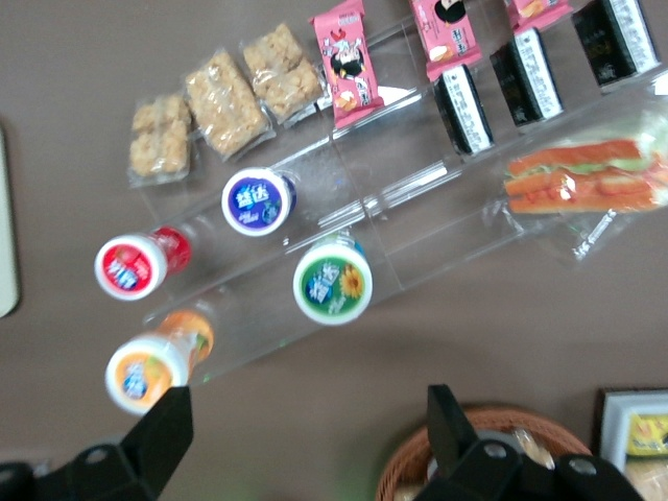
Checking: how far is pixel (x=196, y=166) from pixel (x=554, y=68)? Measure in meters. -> 0.434
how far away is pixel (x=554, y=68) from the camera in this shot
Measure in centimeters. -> 45.2
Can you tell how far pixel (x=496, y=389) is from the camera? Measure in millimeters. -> 534
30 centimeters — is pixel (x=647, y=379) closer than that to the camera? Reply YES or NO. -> NO
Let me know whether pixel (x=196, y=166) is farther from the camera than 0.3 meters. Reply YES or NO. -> YES
